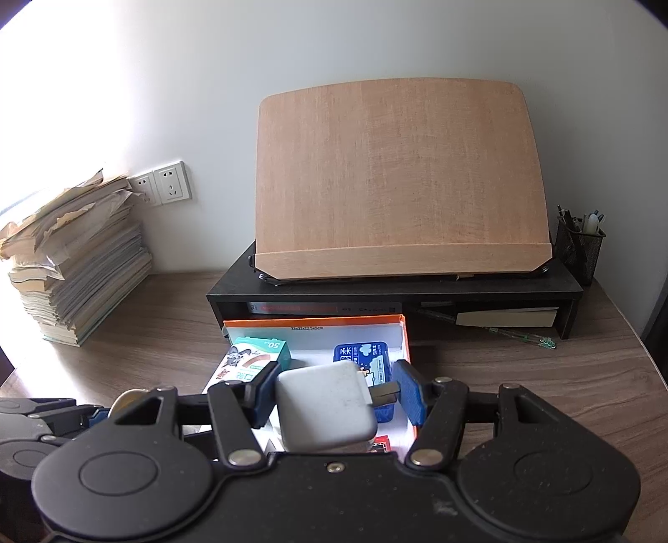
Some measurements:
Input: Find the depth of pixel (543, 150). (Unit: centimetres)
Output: 39.1 cm
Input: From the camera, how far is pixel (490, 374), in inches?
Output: 12.4 in
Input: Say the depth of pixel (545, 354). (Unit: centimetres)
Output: 31.8 cm
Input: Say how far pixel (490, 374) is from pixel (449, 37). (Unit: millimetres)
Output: 486 mm
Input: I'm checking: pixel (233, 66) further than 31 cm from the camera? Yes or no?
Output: yes
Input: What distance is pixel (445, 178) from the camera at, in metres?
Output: 0.352 m
